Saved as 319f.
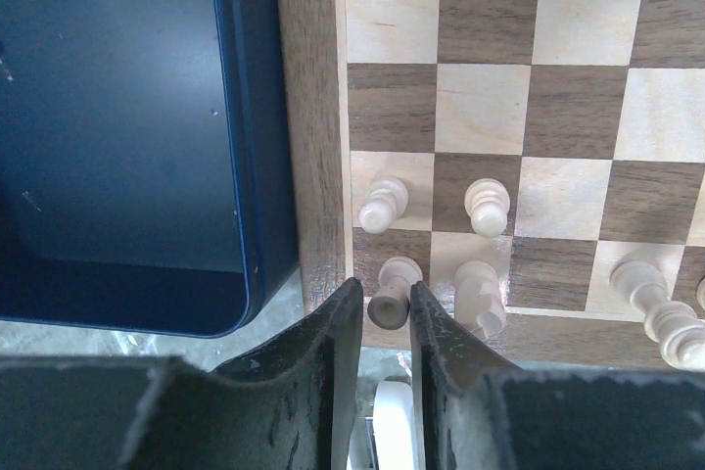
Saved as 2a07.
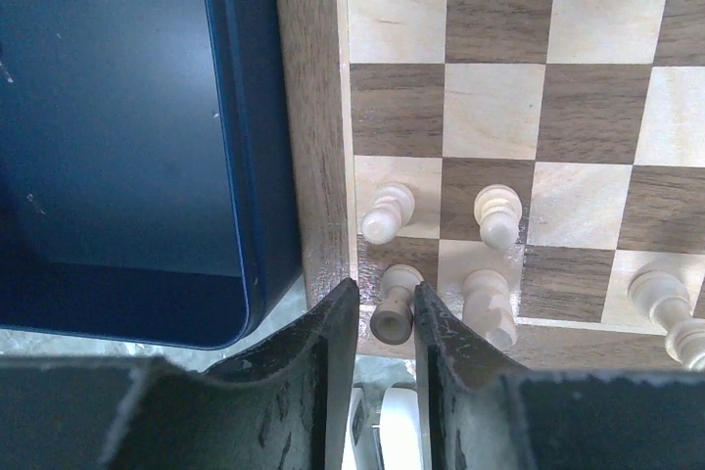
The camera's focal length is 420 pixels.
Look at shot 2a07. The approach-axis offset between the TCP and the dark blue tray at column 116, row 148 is 6.7 cm.
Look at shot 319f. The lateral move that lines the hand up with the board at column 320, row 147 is 2.5 cm to the left.
